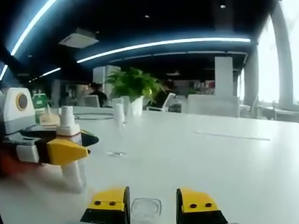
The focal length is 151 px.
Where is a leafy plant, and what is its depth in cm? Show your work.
Pixel: (134, 84)
Edge pixels: (133, 67), (136, 99)
Apparent size = sqrt((136 - 133)**2 + (99 - 67)**2) = 32 px
Real size ~ 20.5 cm
Depth = focal length * real size / apparent size = 151 * 20.5 / 32 = 96.7 cm
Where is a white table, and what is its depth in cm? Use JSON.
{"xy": [266, 169], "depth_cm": 22.7}
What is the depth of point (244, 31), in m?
2.792
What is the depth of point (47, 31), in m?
2.475
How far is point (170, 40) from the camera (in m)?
3.544
